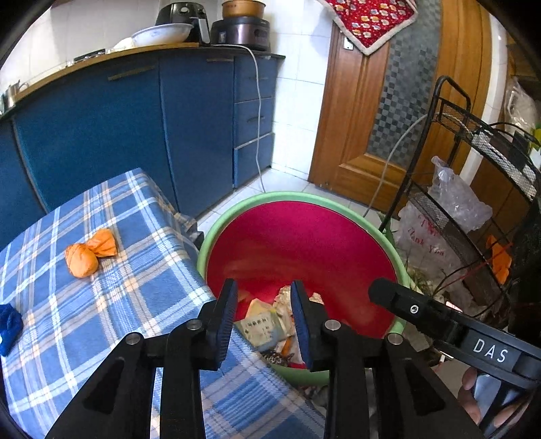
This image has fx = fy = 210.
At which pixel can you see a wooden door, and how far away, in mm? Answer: <389, 101>, 751mm
